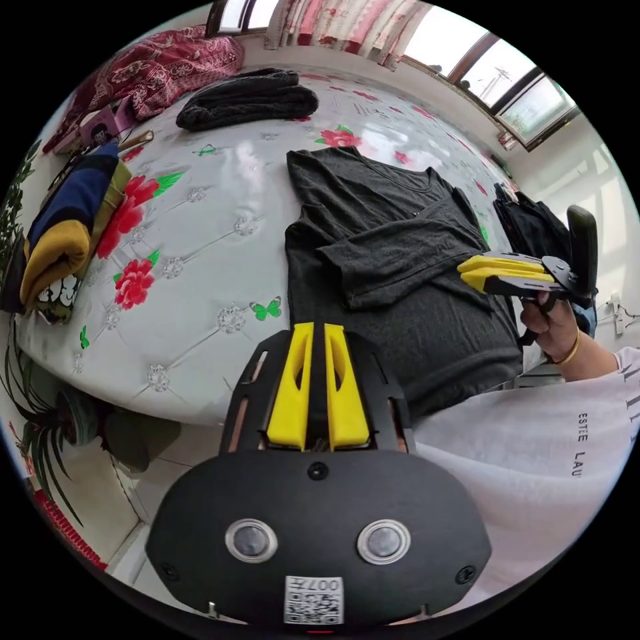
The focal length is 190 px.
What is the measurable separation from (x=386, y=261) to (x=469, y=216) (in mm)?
393

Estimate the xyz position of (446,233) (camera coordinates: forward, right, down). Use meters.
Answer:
(0.333, 0.276, -0.204)

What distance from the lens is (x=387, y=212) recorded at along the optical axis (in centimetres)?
30.6

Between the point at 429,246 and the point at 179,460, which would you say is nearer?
the point at 429,246

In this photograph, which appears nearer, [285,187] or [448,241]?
[285,187]

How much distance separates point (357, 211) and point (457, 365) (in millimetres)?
322

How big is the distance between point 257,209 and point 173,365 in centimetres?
26.2

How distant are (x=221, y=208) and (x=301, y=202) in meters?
0.14

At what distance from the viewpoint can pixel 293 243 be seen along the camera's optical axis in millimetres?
250

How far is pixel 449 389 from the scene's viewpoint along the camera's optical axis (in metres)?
0.26

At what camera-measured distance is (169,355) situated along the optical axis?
190 millimetres

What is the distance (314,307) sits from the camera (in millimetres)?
244

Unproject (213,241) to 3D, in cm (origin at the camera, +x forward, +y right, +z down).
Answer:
(23.5, -16.1, -12.4)

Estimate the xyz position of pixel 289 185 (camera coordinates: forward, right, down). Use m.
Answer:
(0.280, -0.059, -0.253)

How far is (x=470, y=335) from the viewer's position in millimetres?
299

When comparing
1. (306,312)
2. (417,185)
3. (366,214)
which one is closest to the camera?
(306,312)

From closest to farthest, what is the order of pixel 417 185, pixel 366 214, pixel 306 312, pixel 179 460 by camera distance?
pixel 306 312 → pixel 366 214 → pixel 417 185 → pixel 179 460

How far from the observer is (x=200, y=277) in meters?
0.22

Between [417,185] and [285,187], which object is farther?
[417,185]

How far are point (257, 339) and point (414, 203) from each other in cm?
41.8

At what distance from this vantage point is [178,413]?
18.8 cm

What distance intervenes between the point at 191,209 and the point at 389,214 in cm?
35.5

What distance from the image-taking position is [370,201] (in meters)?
0.30
